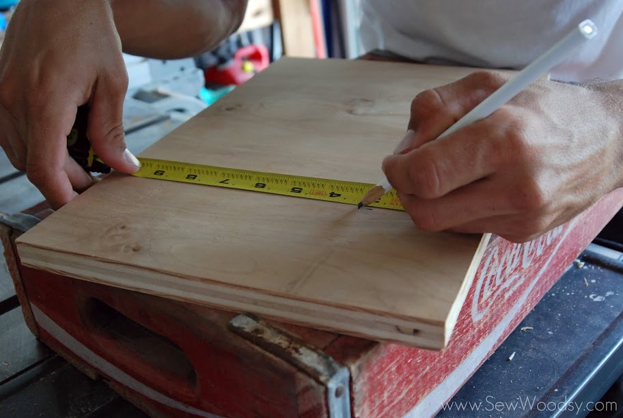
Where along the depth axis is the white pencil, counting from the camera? 50.6cm
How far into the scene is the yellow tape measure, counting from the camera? 63.4cm
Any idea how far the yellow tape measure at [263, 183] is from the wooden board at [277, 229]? 6.7cm
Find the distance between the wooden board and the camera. 57.6cm
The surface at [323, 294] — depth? 51.3cm
